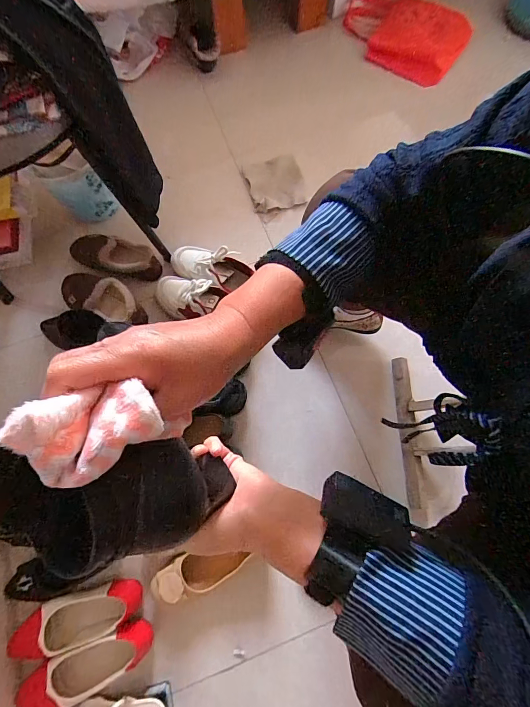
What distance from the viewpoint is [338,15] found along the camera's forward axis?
1080 mm

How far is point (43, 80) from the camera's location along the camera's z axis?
460 mm

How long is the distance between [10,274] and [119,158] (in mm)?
503

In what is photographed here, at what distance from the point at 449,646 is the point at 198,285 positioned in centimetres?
69.4

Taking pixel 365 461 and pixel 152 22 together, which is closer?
pixel 365 461

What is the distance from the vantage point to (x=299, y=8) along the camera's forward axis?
0.99 m

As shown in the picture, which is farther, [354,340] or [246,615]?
[354,340]

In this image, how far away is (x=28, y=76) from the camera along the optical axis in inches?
17.67

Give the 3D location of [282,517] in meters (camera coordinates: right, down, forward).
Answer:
(0.014, 0.137, 0.312)

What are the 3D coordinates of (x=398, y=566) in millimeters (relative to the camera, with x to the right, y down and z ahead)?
(101, 160, 286)

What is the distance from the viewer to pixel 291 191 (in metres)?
0.99

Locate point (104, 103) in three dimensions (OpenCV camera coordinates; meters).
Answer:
(-0.281, -0.439, 0.585)

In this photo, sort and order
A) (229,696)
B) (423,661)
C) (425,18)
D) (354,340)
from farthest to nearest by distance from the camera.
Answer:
(425,18) → (354,340) → (229,696) → (423,661)

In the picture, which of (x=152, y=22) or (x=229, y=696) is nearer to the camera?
(x=229, y=696)

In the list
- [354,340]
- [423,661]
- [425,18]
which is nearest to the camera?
[423,661]

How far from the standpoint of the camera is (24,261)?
0.91m

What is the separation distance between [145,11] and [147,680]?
1607 millimetres

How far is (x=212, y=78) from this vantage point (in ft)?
3.62

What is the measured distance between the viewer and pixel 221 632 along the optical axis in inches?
28.51

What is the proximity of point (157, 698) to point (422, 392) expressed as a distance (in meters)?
0.75

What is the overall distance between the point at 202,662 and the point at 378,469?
503mm

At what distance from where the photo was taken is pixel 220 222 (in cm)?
96.3

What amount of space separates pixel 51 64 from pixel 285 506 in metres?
0.66
